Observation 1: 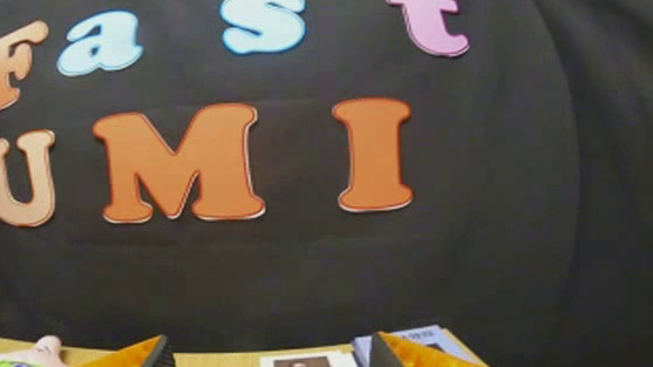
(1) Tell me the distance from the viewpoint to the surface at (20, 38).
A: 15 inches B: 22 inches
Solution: B
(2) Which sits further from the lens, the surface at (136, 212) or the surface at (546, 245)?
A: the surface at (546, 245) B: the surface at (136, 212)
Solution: A
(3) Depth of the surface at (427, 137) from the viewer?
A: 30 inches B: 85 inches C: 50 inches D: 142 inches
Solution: A
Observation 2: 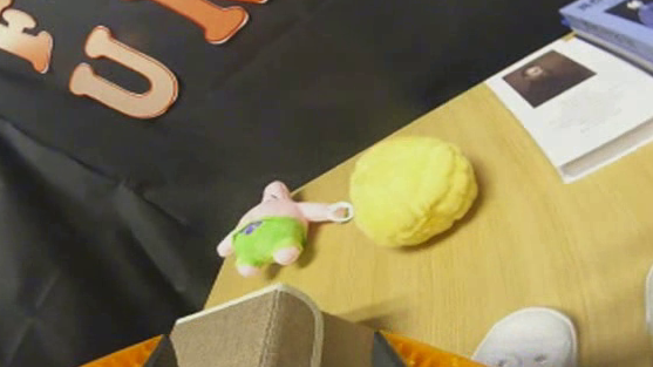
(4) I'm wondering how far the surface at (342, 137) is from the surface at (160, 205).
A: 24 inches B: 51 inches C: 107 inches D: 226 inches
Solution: A
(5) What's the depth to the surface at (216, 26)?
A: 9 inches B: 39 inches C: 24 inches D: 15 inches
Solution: C
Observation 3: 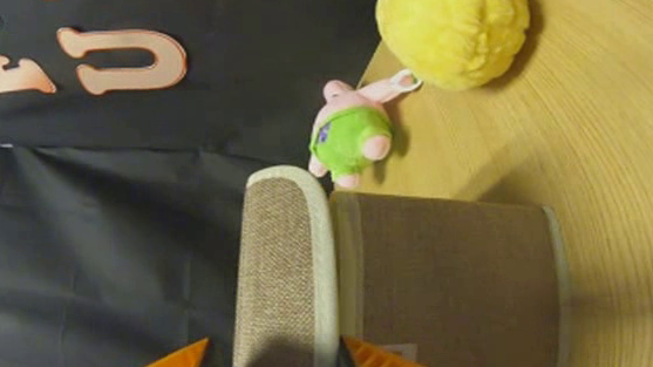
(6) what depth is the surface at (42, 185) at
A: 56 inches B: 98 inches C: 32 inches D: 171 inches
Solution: C
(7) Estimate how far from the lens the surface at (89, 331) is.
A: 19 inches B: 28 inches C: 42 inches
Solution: B
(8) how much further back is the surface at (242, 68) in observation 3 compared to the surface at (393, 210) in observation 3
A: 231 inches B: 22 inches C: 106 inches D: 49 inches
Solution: B
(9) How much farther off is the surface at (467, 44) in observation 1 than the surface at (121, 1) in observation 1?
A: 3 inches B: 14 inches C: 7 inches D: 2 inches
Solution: C
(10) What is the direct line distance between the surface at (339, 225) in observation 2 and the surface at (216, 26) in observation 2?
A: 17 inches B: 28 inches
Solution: A
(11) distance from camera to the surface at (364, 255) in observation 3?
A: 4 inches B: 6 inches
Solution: B
